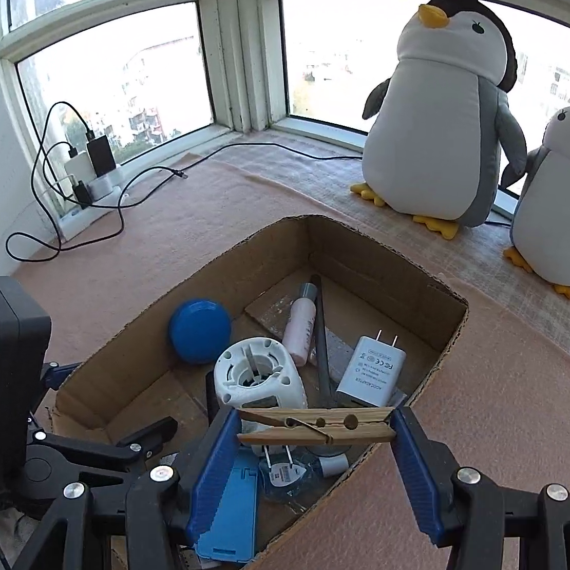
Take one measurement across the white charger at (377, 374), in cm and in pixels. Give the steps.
Real size ~ 3.4 cm
Edges: (349, 363), (396, 382)
Size in the image = sqrt((396 - 349)**2 + (382 - 363)**2) = 51 px
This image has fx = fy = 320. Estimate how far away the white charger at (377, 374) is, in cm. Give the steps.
Distance = focal length * real size / size in the image = 320 * 3.4 / 51 = 21.3 cm
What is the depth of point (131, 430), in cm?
21.3
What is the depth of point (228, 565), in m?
0.155
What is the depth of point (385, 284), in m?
0.253
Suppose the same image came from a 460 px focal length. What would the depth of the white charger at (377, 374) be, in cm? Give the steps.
Distance = focal length * real size / size in the image = 460 * 3.4 / 51 = 30.7 cm
